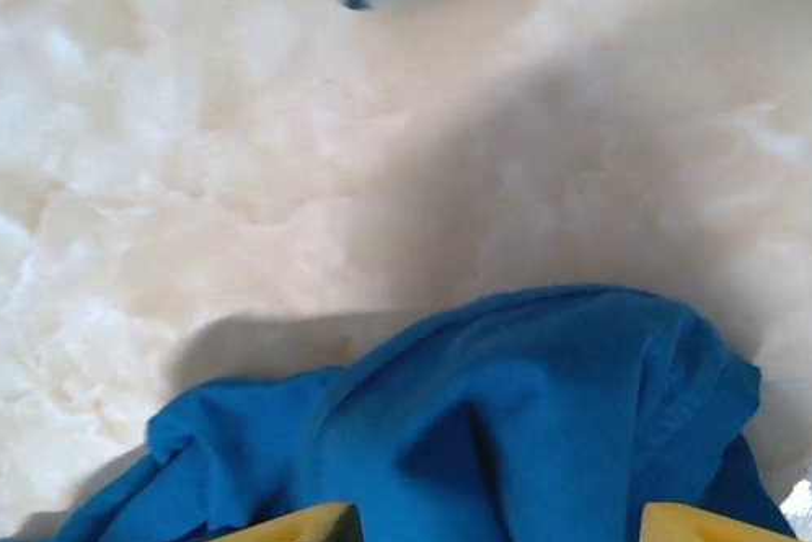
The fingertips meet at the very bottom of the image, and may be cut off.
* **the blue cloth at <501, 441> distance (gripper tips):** 3.5 cm
